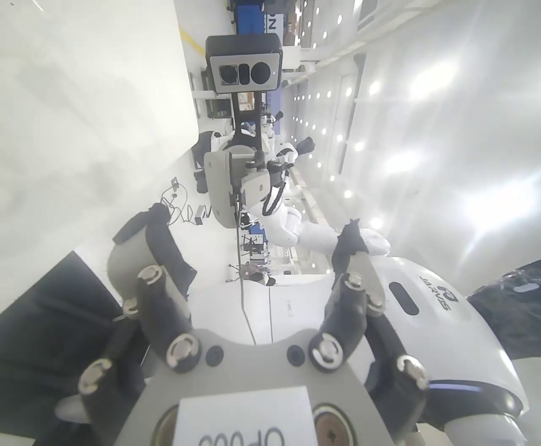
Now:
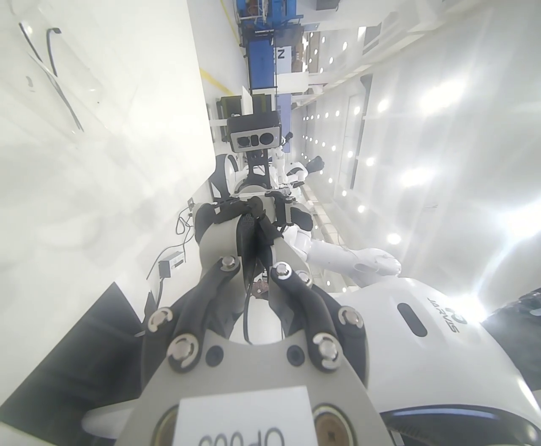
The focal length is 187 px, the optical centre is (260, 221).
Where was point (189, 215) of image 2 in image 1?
[173, 196]
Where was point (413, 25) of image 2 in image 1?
[410, 0]
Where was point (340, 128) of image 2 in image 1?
[331, 110]
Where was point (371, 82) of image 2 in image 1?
[364, 62]
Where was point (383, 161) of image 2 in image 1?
[371, 146]
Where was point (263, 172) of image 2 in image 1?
[253, 133]
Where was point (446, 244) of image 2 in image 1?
[424, 229]
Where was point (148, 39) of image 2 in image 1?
out of view
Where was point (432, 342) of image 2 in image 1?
[423, 320]
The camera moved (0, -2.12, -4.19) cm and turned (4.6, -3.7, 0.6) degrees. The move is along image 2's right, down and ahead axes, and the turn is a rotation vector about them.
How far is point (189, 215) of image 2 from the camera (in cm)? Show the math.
Match in image 1: (173, 196)
Lens distortion: small
Corrected for the turn = (173, 196) rotated by (-4.6, 3.7, -0.6) degrees = (188, 212)
Shift in y = 212 - 215 = -3 px, too small to triangulate
Depth ≈ 183.2 cm
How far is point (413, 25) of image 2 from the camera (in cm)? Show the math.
Match in image 1: (410, 0)
Lens distortion: small
Corrected for the turn = (410, 0) rotated by (-4.6, 3.7, -0.6) degrees = (414, 21)
Shift in y = 21 - 25 = -4 px, too small to triangulate
Depth ≈ 361.9 cm
